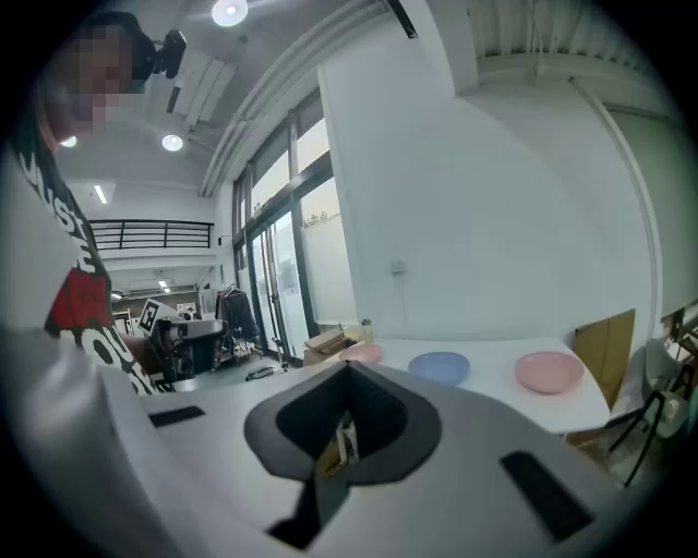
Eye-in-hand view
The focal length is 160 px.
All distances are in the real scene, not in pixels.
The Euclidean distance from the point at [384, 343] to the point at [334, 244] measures 1.16 meters.
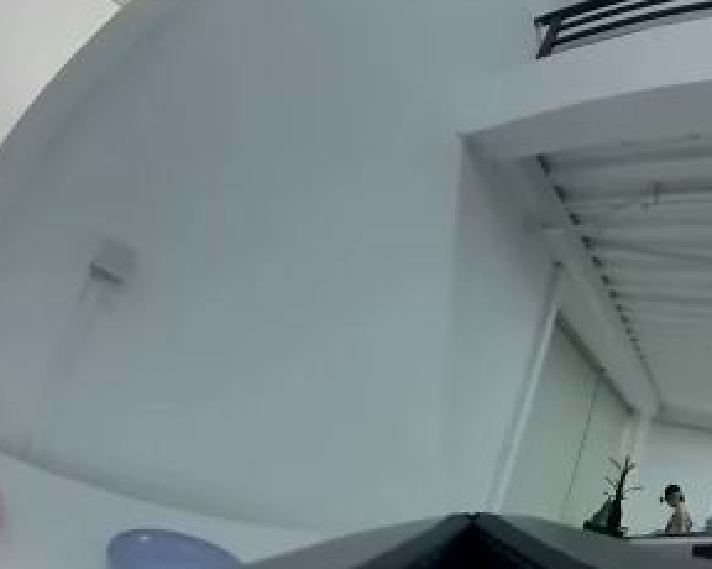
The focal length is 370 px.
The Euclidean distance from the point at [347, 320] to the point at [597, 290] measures 2.02 meters.
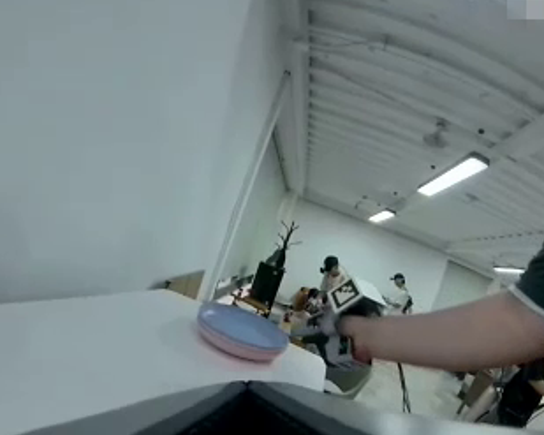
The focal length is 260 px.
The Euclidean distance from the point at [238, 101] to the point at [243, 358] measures 1.28 meters.
